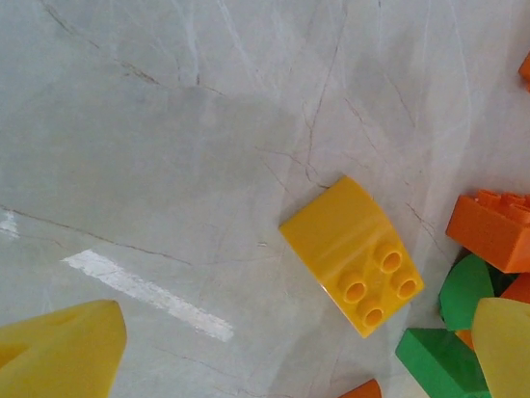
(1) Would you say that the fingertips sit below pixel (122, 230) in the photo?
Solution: Yes.
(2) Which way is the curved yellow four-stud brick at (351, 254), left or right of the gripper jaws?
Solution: Right.
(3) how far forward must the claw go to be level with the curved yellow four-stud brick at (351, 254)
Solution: 34 millimetres.
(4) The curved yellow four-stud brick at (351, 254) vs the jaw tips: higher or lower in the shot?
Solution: Higher.
